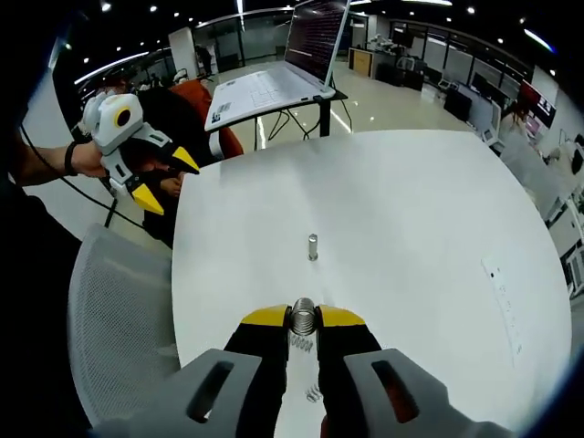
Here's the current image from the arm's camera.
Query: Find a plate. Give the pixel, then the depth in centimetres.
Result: Not in the image.
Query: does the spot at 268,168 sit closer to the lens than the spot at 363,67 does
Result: Yes.
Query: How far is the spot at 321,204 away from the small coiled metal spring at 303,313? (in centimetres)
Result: 25.9 centimetres.
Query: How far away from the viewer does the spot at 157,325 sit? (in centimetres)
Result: 22.4 centimetres.
